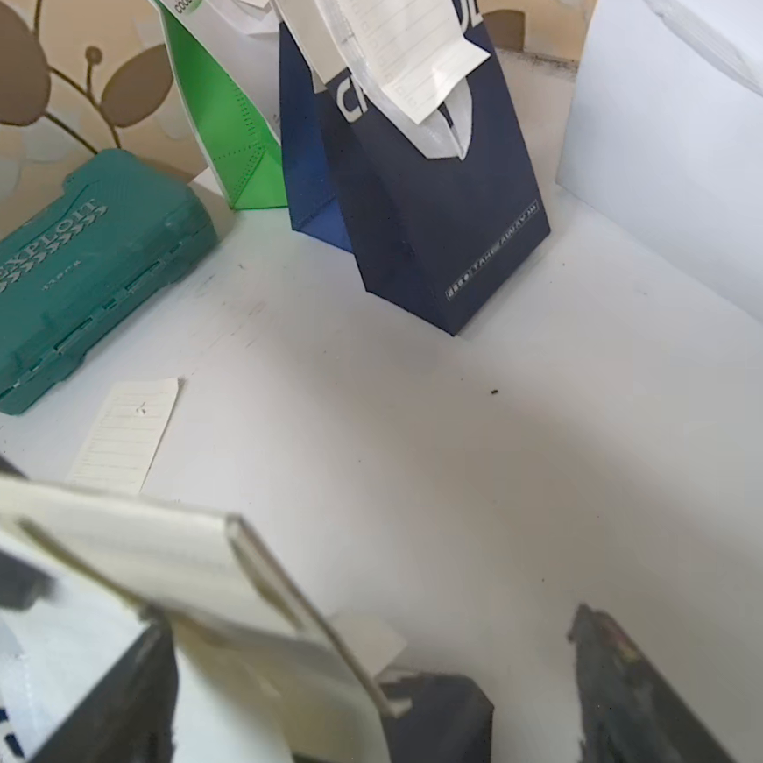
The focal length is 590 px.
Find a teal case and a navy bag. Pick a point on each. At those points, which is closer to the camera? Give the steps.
Teal case: at (17, 307), depth ≈ 51.5 cm
Navy bag: at (443, 224), depth ≈ 39.9 cm
Compare the depths: 39.9 < 51.5
Closer to the camera: navy bag
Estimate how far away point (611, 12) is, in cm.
41.5
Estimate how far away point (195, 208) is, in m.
0.55
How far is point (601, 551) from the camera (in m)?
0.33
